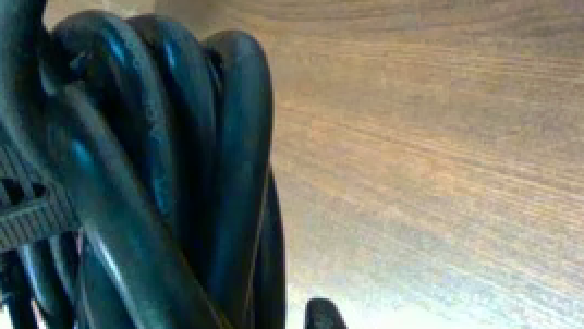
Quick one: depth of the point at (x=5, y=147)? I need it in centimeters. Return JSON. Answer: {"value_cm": 11.1}
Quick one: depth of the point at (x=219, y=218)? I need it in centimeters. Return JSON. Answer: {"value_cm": 8.8}
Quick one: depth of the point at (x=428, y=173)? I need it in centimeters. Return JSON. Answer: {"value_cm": 36.5}
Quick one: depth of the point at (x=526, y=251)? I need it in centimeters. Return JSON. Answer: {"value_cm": 30.3}
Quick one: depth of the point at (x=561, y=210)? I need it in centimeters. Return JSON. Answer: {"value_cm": 29.2}
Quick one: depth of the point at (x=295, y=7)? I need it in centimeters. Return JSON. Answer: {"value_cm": 53.7}
